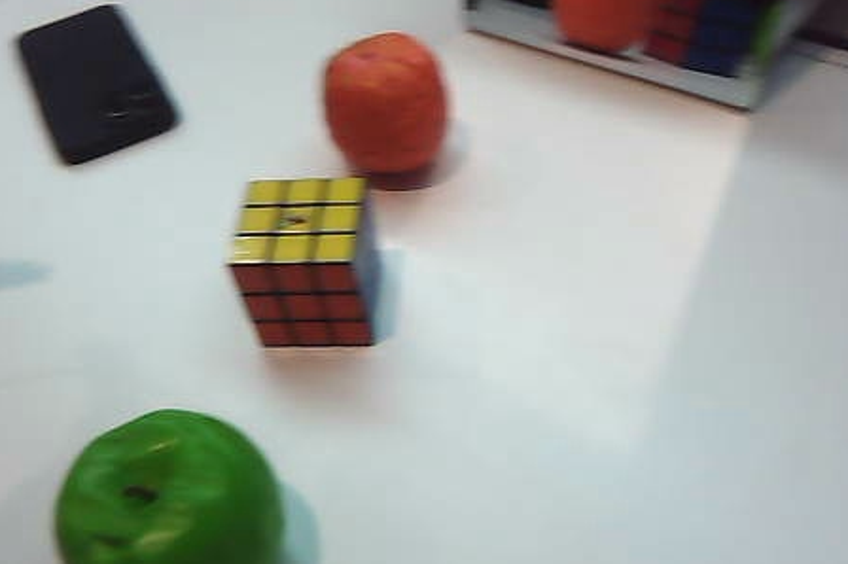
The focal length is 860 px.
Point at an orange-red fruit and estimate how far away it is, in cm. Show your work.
Position in the image: (383, 91)
Edges: (385, 33), (385, 171)
Size in pixels = 171 - 33 = 138 px
True size: about 7.0 cm
Depth = focal length * true size / size in pixels = 860 * 7.0 / 138 = 43.6 cm
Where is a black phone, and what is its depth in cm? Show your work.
Position in the image: (103, 97)
Edges: (41, 102), (149, 61)
Size in pixels = sqrt((149 - 41)^2 + (102 - 61)^2) = 116 px
True size: about 7.4 cm
Depth = focal length * true size / size in pixels = 860 * 7.4 / 116 = 54.9 cm
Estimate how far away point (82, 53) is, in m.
0.59
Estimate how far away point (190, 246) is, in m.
0.47
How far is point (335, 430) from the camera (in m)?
0.38
